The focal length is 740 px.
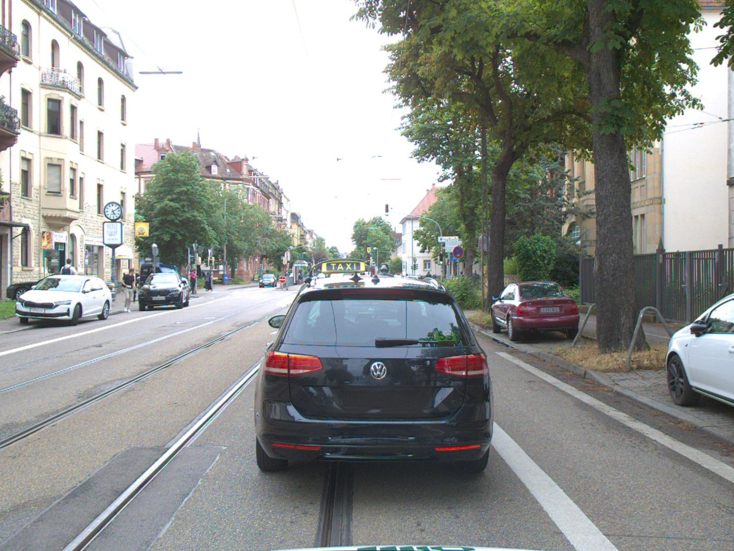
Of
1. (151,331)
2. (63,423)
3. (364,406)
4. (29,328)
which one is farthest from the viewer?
(29,328)

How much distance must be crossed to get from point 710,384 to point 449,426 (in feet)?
16.1

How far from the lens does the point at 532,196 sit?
39.8 meters

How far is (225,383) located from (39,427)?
10.4 feet

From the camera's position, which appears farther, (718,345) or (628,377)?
(628,377)

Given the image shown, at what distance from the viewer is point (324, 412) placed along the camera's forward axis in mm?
4791

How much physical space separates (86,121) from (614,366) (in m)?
43.6

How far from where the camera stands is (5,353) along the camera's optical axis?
1482cm

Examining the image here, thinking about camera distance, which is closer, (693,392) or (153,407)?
(153,407)

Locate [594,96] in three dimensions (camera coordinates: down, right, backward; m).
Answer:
(-3.03, 4.05, -13.08)

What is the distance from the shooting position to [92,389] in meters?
9.92

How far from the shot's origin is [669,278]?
2095 centimetres

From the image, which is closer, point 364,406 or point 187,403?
point 364,406

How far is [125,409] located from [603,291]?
8.41 metres

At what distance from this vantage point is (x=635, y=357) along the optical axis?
40.0 feet

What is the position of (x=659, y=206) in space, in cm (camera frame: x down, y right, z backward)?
(-325, 1447, -3636)

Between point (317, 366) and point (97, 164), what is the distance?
49.0 meters

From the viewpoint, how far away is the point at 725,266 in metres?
17.8

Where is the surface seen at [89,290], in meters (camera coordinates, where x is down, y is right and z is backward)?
(0.47, -9.05, -24.25)

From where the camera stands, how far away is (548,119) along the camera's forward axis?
930 inches

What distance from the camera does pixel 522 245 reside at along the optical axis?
118 feet

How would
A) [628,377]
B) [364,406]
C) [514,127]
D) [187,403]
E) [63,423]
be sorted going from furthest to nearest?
[514,127] → [628,377] → [187,403] → [63,423] → [364,406]

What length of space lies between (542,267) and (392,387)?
3193 centimetres
